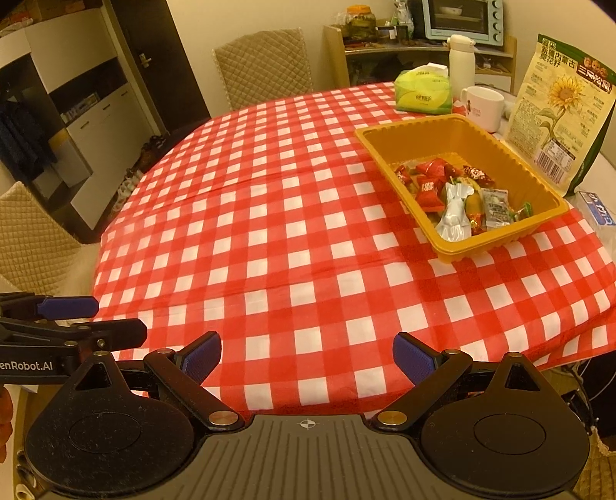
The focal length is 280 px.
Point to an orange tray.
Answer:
(512, 239)

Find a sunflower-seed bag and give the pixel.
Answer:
[562, 112]

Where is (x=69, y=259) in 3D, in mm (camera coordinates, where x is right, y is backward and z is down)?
(-1181, -1063, -31)

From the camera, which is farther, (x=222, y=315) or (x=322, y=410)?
(x=222, y=315)

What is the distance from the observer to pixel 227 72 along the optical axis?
43.34 inches

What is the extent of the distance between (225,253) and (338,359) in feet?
0.727

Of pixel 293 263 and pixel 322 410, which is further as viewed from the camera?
pixel 293 263

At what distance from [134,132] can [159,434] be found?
130.72 inches

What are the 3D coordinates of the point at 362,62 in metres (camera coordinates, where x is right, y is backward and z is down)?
(0.295, -1.259, -1.105)

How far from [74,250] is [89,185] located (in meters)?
1.082

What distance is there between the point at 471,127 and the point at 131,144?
3048mm

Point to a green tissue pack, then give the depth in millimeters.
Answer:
(424,94), 516 millimeters

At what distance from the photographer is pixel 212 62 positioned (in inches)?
47.21

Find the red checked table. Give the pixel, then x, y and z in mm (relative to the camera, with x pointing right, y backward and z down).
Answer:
[277, 239], at (-41, -395, -37)

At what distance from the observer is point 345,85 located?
1116mm

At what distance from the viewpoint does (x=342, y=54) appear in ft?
3.127

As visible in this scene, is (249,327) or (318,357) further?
(249,327)

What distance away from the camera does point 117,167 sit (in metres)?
2.155

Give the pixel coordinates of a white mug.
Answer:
(483, 106)

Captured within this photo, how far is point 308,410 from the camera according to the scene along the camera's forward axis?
0.256 m

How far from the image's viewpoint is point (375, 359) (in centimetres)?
26.7

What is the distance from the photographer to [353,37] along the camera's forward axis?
3.459 ft
